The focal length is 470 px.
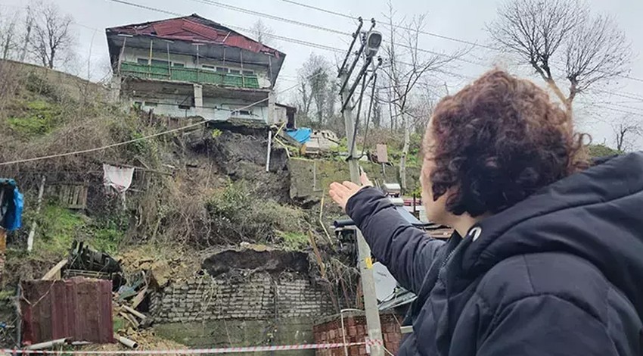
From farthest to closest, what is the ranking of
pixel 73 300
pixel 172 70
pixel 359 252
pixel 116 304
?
pixel 172 70, pixel 116 304, pixel 73 300, pixel 359 252

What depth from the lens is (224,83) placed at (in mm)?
24031

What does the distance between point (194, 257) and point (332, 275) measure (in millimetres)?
3574

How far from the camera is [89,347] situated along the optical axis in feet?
27.4

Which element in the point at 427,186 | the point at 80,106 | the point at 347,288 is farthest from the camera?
the point at 80,106

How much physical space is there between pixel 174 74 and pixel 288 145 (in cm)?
706

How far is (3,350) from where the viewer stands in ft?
22.8

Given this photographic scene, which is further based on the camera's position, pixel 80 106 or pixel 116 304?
pixel 80 106

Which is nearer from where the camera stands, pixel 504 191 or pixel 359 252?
pixel 504 191

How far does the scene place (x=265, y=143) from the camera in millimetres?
19312

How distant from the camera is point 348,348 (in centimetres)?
925

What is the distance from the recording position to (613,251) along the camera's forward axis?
2.86 feet

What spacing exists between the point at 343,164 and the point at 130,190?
8237mm

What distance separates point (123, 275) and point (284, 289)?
3.71 m

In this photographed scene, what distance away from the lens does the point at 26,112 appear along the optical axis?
1625 cm

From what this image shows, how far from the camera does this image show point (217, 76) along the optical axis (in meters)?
24.1

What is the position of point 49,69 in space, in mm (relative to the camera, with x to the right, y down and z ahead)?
(-11581, -4623, 20109)

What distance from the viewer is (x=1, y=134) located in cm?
1384

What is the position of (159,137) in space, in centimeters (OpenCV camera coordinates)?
(-563, -141, 1647)

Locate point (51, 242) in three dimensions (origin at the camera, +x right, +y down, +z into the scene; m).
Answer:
(-6.75, 1.59, 11.78)

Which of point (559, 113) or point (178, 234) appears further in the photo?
point (178, 234)

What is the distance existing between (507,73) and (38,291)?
355 inches

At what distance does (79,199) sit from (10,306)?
4.91 m
